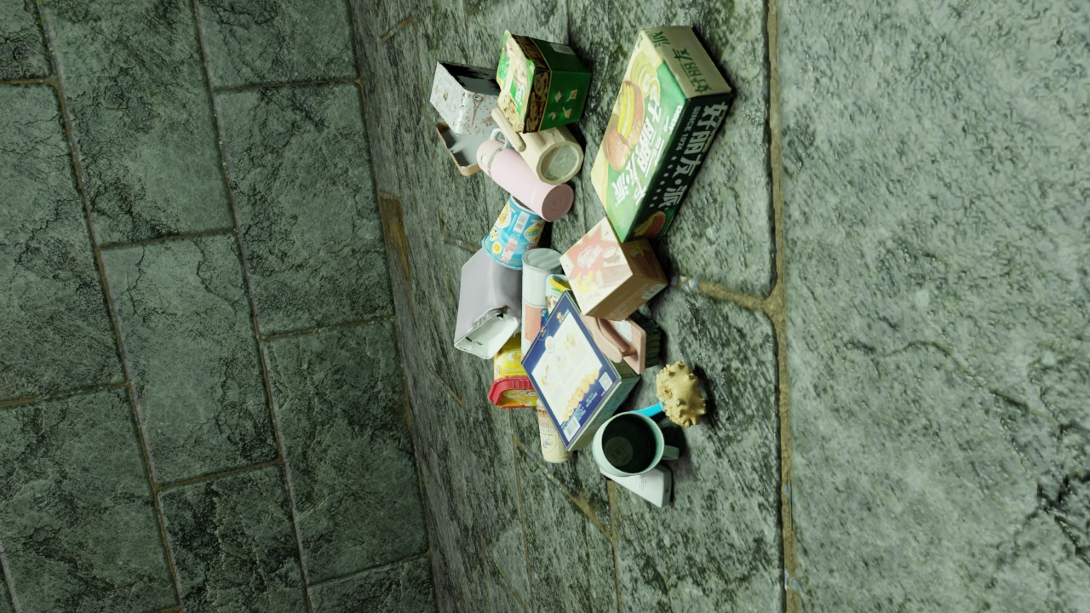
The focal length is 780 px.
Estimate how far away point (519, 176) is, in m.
1.238
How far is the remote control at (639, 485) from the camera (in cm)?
113.2
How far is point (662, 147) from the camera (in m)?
0.871
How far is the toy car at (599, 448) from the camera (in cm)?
123.0
